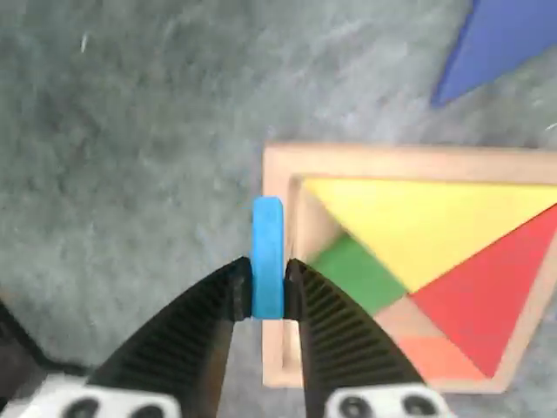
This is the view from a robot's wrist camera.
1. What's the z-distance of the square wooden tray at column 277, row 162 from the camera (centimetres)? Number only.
14.1
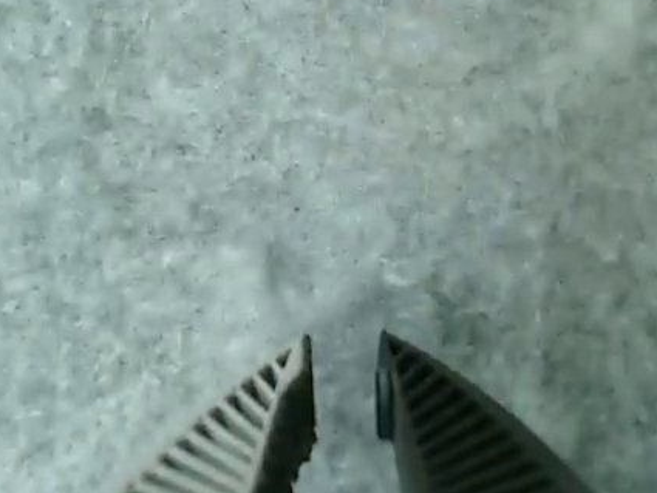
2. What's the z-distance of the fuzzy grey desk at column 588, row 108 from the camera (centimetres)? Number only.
15.4
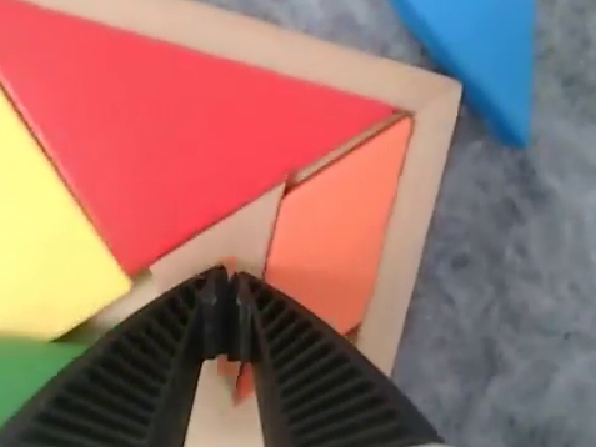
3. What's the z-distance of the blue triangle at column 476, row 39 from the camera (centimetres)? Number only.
13.1
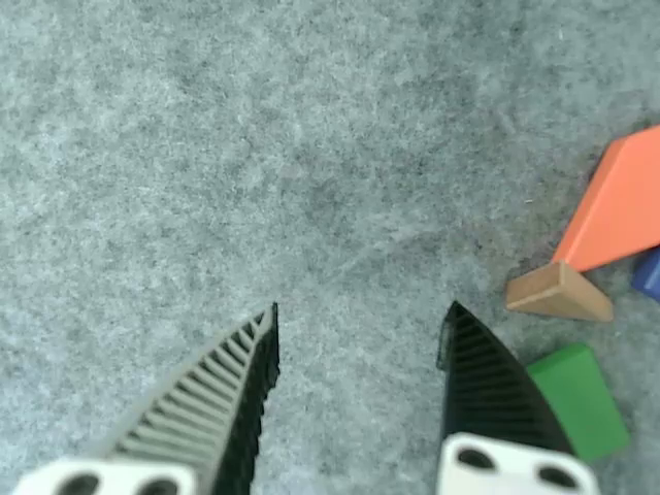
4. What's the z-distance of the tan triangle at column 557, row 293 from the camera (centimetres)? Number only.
12.8
